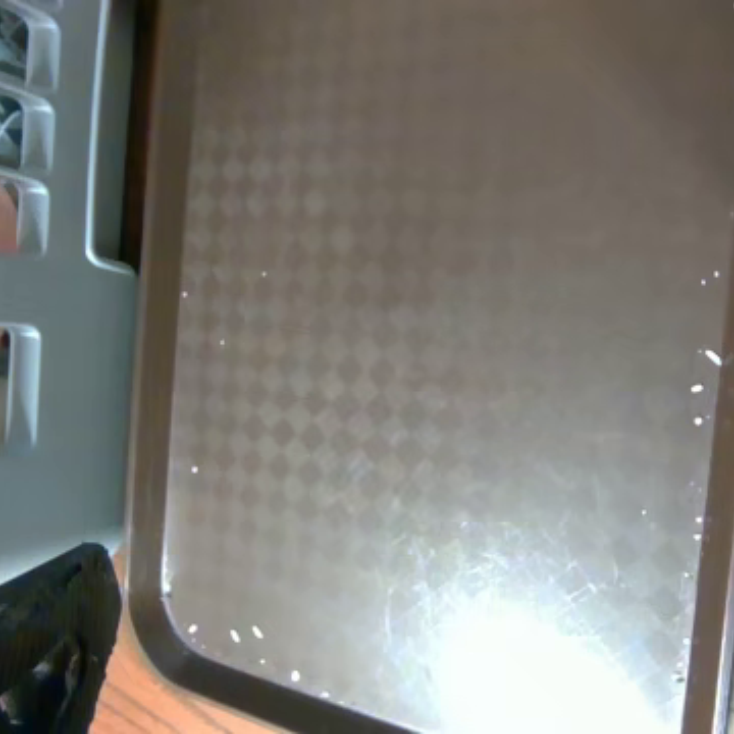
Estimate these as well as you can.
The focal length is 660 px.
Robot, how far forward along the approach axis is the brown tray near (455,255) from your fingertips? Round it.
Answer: 22 centimeters.
